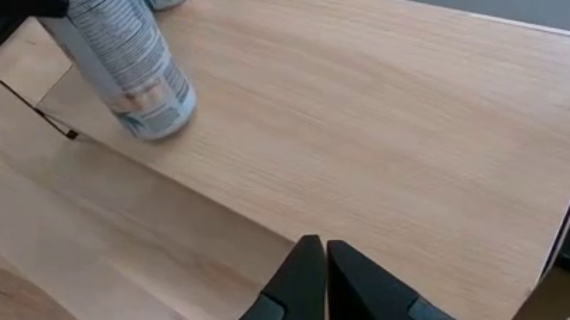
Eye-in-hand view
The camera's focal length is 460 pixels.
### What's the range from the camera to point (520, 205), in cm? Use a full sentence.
The camera is separated from point (520, 205) by 23.9 cm.

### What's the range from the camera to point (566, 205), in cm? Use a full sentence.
The camera is separated from point (566, 205) by 23.2 cm.

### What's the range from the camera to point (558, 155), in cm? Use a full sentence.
The camera is separated from point (558, 155) by 24.7 cm.

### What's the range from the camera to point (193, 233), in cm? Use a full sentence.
The camera is separated from point (193, 233) by 34.2 cm.

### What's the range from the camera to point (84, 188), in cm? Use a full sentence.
The camera is separated from point (84, 188) by 39.7 cm.

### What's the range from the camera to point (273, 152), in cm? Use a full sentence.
The camera is separated from point (273, 152) by 30.3 cm.

